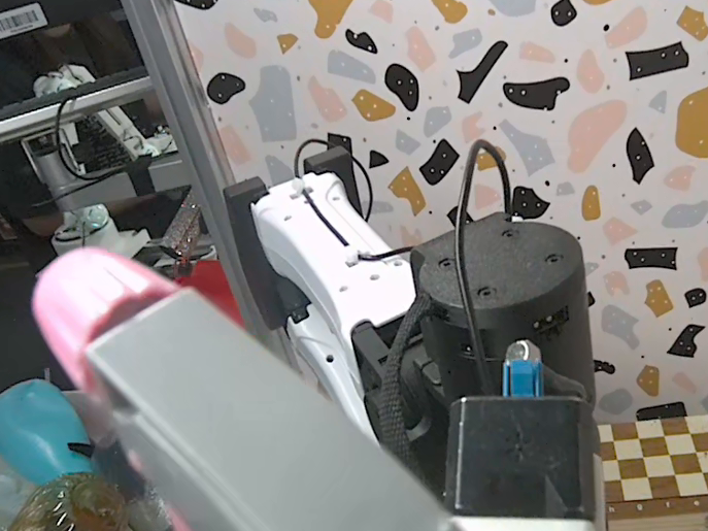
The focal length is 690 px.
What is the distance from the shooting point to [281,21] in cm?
66.9

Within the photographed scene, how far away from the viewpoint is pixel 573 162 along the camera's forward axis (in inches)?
25.99

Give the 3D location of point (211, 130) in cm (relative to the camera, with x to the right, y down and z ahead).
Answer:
(-13.3, -12.1, 72.4)

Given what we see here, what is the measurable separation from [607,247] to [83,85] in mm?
583

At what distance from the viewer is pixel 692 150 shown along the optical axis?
0.625 metres

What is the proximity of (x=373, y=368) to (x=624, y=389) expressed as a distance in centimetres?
52.3

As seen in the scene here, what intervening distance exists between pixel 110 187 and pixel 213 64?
23.1 centimetres

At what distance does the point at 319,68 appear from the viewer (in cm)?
68.0

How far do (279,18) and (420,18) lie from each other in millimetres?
130

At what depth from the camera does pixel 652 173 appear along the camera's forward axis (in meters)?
0.644

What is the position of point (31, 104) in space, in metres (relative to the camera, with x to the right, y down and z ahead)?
(-0.330, -0.153, 0.803)

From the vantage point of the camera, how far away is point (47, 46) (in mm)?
818

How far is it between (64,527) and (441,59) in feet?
1.766

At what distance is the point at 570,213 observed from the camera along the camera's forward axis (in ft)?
2.239

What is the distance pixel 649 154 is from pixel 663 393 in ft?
0.880

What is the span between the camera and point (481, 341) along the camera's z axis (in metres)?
0.227

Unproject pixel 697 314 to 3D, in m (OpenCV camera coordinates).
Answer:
(0.368, 0.049, 0.693)

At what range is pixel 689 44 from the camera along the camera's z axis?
1.934ft
